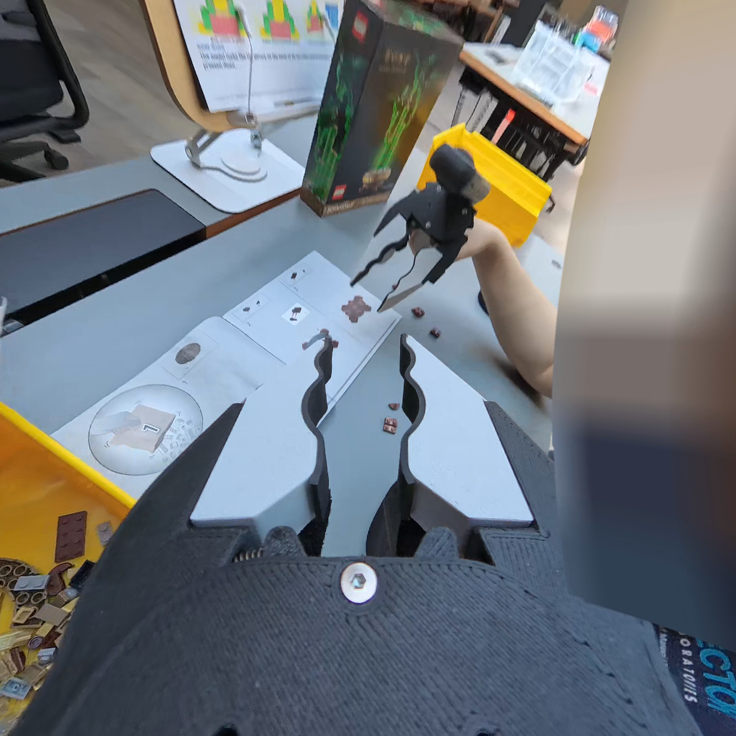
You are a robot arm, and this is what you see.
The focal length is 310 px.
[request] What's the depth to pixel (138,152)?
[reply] 149.9 cm.
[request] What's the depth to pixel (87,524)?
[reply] 24.2 cm.
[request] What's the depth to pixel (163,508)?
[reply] 6.6 cm.
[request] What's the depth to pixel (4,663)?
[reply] 19.2 cm.
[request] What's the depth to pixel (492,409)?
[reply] 9.1 cm.
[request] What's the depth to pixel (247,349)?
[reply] 35.9 cm.
